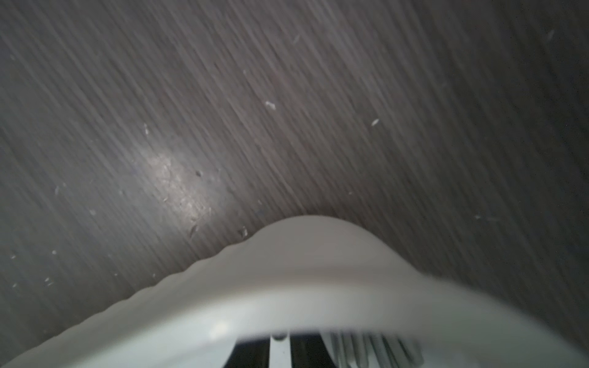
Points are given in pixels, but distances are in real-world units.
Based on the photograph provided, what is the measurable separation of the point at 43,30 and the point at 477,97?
177 mm

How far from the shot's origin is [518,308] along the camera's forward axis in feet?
0.293

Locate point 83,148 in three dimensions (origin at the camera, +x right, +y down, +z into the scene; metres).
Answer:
(-0.092, -0.015, 0.093)

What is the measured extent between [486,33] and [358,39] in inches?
1.78

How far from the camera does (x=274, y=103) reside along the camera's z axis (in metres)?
0.084

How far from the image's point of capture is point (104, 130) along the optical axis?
0.298 ft

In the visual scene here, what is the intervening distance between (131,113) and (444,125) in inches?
5.08

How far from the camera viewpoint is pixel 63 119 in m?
0.092

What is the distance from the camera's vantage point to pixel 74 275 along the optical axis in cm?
10.4

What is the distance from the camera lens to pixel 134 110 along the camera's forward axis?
8.8 centimetres

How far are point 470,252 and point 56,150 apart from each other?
188 millimetres

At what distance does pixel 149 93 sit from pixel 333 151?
0.080m

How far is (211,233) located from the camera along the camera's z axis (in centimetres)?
9.5

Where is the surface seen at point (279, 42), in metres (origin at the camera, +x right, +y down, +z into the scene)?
(-0.003, -0.051, 0.080)

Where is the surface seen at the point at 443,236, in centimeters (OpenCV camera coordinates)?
(6.6, 2.0, 8.7)

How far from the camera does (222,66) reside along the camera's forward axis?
0.083 m

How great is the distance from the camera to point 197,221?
9.4 centimetres
